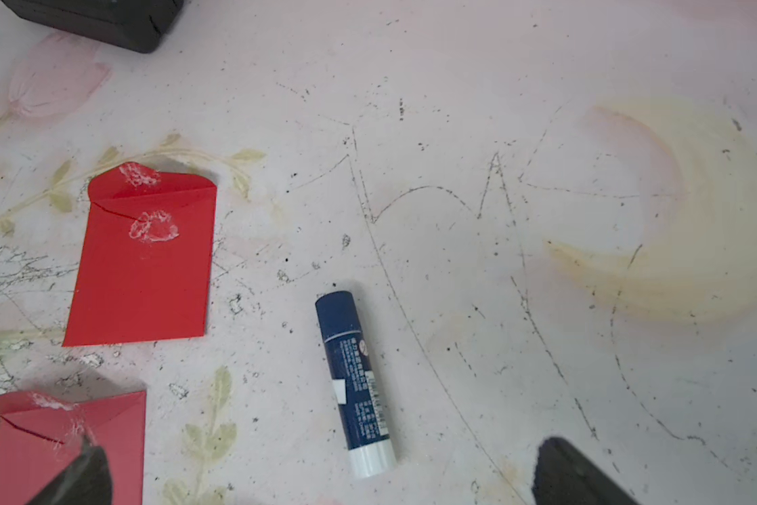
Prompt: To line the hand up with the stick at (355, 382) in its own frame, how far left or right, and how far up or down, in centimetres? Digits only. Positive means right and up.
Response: (1.9, -11.3)

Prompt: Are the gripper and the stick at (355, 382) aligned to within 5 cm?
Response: No.

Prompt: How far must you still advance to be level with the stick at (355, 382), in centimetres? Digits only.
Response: 13.2

